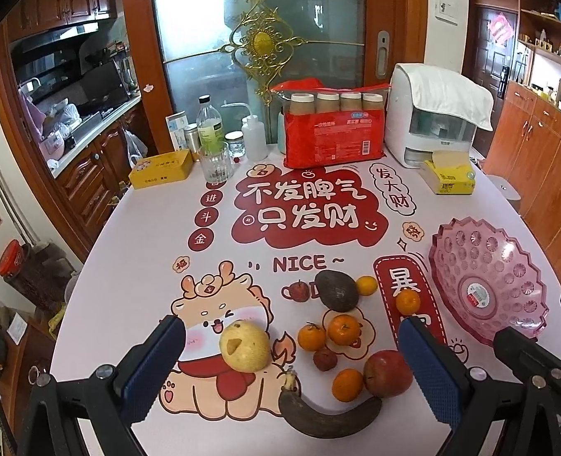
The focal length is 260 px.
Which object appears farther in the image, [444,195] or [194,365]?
[444,195]

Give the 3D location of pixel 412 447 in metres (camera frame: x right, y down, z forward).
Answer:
(0.172, 0.284, 0.204)

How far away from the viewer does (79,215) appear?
44.51 inches

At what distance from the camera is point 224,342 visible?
0.300 m

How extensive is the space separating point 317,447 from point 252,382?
0.421 ft

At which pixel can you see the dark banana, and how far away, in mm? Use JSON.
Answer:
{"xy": [327, 414], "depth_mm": 260}

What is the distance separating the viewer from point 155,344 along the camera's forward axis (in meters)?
0.083

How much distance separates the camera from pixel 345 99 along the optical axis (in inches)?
22.60

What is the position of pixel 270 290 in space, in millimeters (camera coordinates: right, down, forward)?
(-17, 101, 407)

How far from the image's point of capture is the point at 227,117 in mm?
685

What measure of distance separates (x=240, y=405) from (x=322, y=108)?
0.625 meters

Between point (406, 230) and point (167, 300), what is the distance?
48.1cm

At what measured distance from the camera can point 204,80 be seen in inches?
25.91

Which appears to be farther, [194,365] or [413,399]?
[194,365]

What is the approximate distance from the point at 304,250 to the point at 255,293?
12.3 centimetres

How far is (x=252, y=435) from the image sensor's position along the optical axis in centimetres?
24.4

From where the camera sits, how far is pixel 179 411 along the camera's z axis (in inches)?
10.46

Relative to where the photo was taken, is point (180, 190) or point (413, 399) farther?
point (180, 190)
